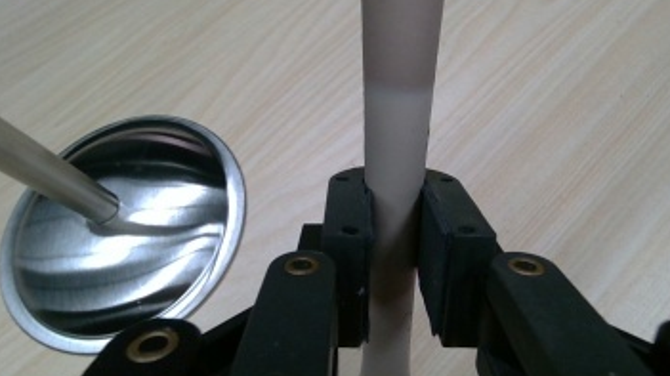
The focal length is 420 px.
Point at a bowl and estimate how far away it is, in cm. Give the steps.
Pixel: (147, 252)
Edges: (1, 279), (243, 183)
Apparent size = sqrt((243 - 1)^2 + (279 - 183)^2) = 260 px
True size ≈ 14.7 cm
Distance = focal length * true size / apparent size = 420 * 14.7 / 260 = 23.7 cm
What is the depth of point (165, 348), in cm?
6.2
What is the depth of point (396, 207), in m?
0.10
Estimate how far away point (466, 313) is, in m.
0.09
